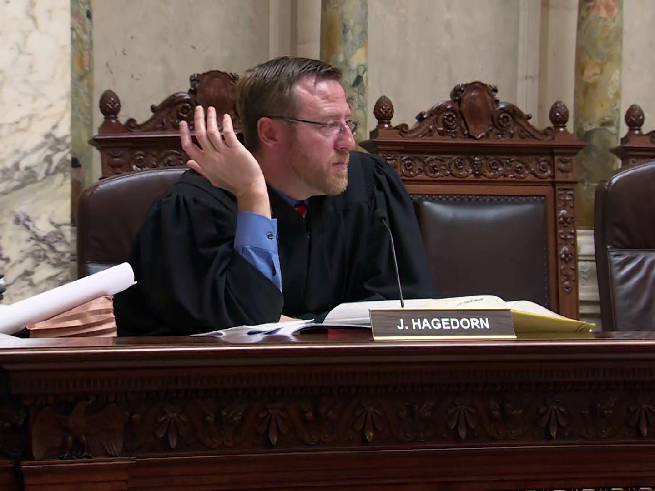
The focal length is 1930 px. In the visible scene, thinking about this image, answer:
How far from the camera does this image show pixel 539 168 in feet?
23.1

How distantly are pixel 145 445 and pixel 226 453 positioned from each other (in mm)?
111

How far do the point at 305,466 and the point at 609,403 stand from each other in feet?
1.62

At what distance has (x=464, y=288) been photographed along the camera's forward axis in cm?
651

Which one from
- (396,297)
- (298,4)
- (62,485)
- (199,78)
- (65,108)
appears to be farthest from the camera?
(298,4)

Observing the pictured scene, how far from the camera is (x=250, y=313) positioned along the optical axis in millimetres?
4340

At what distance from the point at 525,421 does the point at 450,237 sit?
12.2 ft

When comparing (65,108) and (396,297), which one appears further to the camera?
(65,108)

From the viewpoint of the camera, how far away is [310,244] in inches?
199

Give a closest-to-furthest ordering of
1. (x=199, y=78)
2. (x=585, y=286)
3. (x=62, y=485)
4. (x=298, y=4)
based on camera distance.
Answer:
(x=62, y=485), (x=199, y=78), (x=585, y=286), (x=298, y=4)

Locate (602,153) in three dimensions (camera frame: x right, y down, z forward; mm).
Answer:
(1536, -511, 10744)

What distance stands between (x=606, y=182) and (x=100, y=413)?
3.65 metres

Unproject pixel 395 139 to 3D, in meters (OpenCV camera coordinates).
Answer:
(0.24, -0.38, 6.85)

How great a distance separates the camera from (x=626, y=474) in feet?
9.27

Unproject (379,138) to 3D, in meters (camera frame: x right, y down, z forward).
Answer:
(0.18, -0.38, 6.84)

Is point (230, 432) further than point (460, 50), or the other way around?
point (460, 50)

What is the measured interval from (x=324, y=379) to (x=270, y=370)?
0.30 feet

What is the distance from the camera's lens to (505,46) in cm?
1265

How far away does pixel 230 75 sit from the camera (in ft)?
24.8

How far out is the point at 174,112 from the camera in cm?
728

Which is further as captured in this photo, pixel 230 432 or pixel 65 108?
pixel 65 108

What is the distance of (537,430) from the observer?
9.27 ft

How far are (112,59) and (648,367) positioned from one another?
8.90 metres
